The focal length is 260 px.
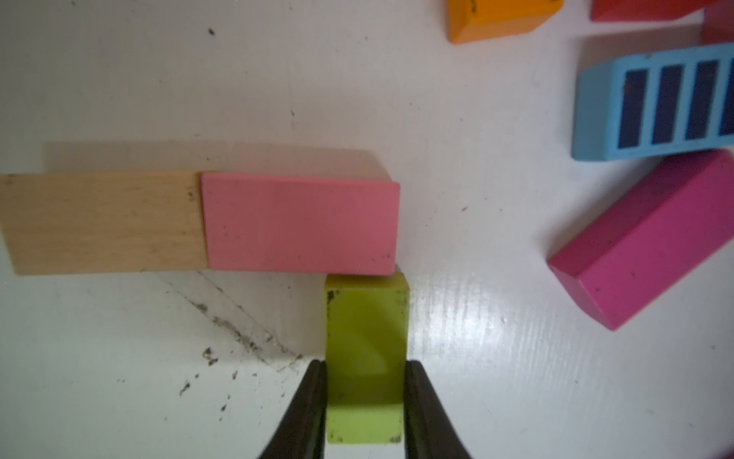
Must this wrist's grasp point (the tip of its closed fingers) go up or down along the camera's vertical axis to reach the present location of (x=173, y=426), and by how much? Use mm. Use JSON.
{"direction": "down", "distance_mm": 29}

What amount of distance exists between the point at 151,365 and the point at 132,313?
0.87 inches

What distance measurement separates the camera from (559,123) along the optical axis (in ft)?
0.291

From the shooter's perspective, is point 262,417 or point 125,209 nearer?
point 125,209

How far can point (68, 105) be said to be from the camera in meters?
0.082

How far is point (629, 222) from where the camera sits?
3.44 inches

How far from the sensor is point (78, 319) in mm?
98

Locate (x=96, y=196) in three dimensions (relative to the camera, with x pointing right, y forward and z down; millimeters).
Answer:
(-80, 76, -9)

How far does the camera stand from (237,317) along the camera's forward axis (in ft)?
0.328

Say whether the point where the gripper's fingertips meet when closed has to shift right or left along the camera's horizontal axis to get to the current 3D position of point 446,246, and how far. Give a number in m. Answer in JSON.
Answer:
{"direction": "right", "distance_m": 0.030}

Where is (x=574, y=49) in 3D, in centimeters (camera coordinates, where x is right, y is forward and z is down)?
(6.9, 8.4, -5.5)

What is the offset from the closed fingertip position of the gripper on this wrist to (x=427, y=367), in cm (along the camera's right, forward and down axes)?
(2.6, 1.3, 0.5)

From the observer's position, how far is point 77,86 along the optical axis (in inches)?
3.19

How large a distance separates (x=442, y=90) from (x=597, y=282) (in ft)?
0.268

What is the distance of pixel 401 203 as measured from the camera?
0.093 meters

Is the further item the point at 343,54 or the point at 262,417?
the point at 262,417

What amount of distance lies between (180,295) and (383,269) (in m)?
0.079

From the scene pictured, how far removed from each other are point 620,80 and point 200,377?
0.578 ft

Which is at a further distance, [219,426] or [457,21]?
[219,426]

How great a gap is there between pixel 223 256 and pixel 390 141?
0.213 ft

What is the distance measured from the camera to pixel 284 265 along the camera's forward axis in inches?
3.22

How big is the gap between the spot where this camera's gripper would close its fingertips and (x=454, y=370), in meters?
0.041

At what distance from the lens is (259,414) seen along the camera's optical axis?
11.0 cm

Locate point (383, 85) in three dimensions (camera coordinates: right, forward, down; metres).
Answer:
(0.006, 0.084, -0.044)

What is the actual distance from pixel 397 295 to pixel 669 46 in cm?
12.0
